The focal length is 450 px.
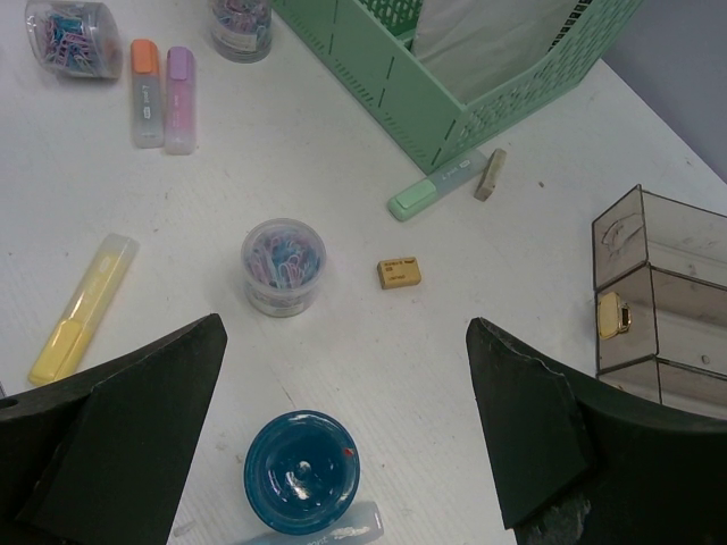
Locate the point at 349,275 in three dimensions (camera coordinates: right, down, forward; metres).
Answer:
(-0.012, -0.003, 0.373)

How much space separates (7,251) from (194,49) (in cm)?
25.6

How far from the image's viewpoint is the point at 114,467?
86 millimetres

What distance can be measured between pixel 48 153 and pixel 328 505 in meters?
0.357

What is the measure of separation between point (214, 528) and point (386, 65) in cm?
38.5

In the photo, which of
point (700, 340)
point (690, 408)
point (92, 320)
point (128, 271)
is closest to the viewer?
point (92, 320)

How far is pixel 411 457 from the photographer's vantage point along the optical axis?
0.324 metres

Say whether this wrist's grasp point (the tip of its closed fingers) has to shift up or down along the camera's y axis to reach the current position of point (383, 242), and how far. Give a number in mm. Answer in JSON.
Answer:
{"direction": "up", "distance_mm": 49}

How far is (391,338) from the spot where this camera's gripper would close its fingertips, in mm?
212

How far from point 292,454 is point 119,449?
17.1cm

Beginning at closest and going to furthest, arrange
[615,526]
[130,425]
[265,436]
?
1. [615,526]
2. [130,425]
3. [265,436]

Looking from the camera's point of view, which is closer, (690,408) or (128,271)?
(128,271)

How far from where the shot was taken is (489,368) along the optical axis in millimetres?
128

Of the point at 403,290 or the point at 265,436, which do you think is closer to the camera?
the point at 265,436

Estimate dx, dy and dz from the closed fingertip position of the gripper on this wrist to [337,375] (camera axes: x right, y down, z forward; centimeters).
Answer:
(-1.3, 5.6, 18.9)

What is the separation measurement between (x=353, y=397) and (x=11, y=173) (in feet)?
1.071

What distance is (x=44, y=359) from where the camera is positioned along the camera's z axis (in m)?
0.288

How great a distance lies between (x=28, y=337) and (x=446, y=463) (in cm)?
31.1

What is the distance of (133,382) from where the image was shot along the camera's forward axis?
9.3cm

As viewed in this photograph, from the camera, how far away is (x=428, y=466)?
0.323 meters

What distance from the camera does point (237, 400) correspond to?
0.317 meters

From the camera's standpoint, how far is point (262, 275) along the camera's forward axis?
0.309 metres

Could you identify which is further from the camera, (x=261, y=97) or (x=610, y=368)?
(x=261, y=97)

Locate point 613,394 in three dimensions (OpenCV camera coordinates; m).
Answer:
(0.049, 0.022, 0.086)

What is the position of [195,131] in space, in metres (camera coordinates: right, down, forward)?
(-0.152, -0.134, 0.401)

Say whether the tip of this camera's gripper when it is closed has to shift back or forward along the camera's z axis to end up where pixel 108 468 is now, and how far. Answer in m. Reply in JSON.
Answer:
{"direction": "back", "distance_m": 0.065}

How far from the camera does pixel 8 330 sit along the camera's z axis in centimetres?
30.7
